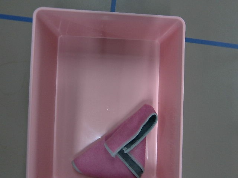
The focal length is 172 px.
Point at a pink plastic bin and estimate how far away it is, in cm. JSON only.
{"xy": [42, 92], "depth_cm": 30.7}
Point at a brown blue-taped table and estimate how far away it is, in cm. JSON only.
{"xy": [208, 92], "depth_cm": 39.2}
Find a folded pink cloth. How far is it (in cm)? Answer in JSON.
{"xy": [119, 152], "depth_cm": 35.8}
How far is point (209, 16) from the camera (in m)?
0.39
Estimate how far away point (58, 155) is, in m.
0.36
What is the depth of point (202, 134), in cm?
38.9
